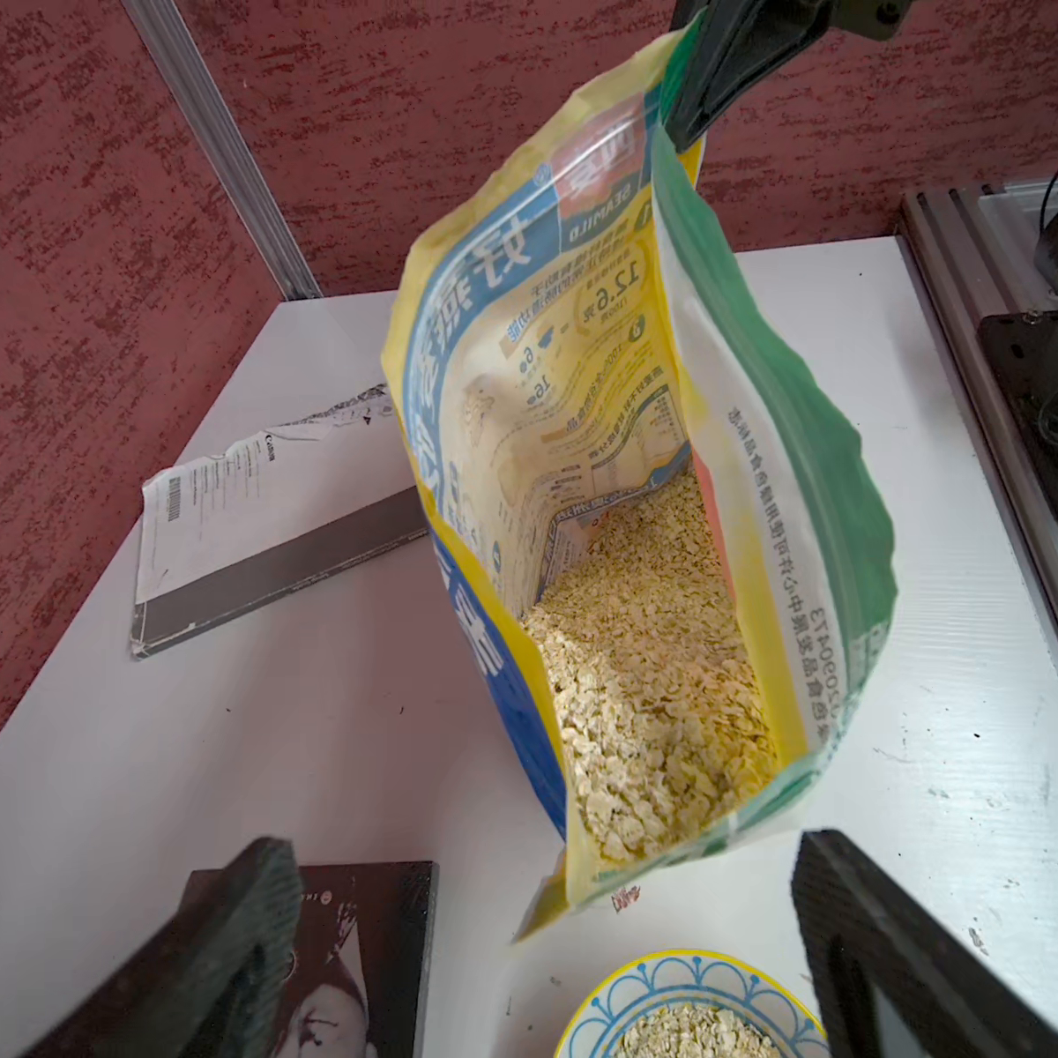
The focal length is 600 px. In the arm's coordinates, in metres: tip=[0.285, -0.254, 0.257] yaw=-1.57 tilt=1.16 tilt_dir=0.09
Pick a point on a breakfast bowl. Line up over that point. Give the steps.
Breakfast bowl: pixel (667, 979)
Spot straight below the gripper: (643, 972)
Gap right in the image ≈ 0.009 m
Gap up in the image ≈ -0.002 m
Image right, in the arm's axes = (cos(yaw), sin(yaw)) = (cos(-1.57), sin(-1.57)) = (0.001, -1.000)
Image up, in the arm's axes = (-sin(yaw), cos(yaw)) = (1.000, 0.001)
Move = gap right × image right + gap up × image up = 0.009 × (0.001, -1.000) + (-0.002) × (1.000, 0.001) = (-0.002, -0.009) m
Target = tip + move = (0.285, -0.254) + (-0.002, -0.009) = (0.283, -0.263) m
Distance to move = √((-0.002)² + (-0.009)²) = 0.009 m
Already lined up (within 0.02 m)? 0.009 < 0.02, so yes
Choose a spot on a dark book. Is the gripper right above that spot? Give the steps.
Dark book: pixel (355, 986)
Spot straight below the gripper: (643, 972)
Gap right in the image ≈ -0.145 m
Gap up in the image ≈ -0.001 m
Image right, in the arm's axes = (cos(yaw), sin(yaw)) = (cos(-1.57), sin(-1.57)) = (0.001, -1.000)
Image up, in the arm's axes = (-sin(yaw), cos(yaw)) = (1.000, 0.001)
Move = gap right × image right + gap up × image up = -0.145 × (0.001, -1.000) + (-0.001) × (1.000, 0.001) = (-0.001, 0.145) m
Target = tip + move = (0.285, -0.254) + (-0.001, 0.145) = (0.284, -0.109) m
Distance to move = √((-0.001)² + 0.145²) = 0.145 m
Lined up (within 0.02 m)? 0.145 ≥ 0.02, so no
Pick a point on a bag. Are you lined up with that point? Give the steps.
Bag: pixel (584, 358)
Spot straight below the gripper: (643, 972)
Gap right in the image ≈ 0.007 m (measured parallel to the ground, though from here the point appears left of the landing spot)
Gap up in the image ≈ 0.173 m
Image right, in the arm's axes = (cos(yaw), sin(yaw)) = (cos(-1.57), sin(-1.57)) = (0.001, -1.000)
Image up, in the arm's axes = (-sin(yaw), cos(yaw)) = (1.000, 0.001)
Move = gap right × image right + gap up × image up = 0.007 × (0.001, -1.000) + 0.173 × (1.000, 0.001) = (0.173, -0.007) m
Target = tip + move = (0.285, -0.254) + (0.173, -0.007) = (0.458, -0.261) m
Distance to move = √(0.173² + (-0.007)²) = 0.173 m
Lined up (within 0.02 m)? 0.173 ≥ 0.02, so no
